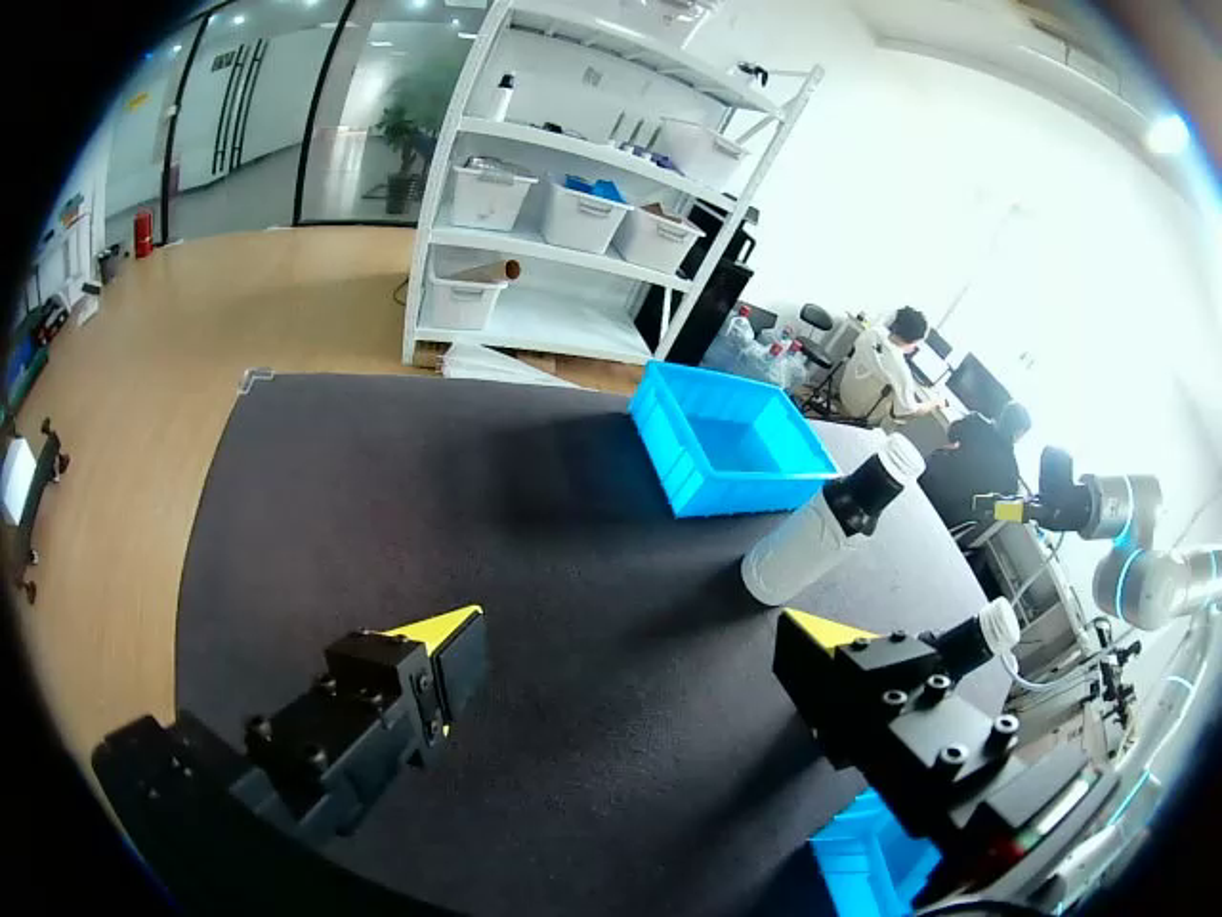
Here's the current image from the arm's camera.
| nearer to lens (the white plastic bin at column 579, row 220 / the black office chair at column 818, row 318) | the white plastic bin |
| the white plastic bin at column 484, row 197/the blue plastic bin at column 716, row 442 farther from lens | the white plastic bin |
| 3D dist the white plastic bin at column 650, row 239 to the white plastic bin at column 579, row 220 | 27.7 centimeters |
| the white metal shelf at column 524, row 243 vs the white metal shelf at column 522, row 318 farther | the white metal shelf at column 522, row 318 |
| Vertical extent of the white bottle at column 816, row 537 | 19.3 centimeters |
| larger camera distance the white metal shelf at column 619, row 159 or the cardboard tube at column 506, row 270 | the cardboard tube |
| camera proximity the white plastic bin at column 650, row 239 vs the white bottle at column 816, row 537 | the white bottle |
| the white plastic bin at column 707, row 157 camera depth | 110.7 centimeters |
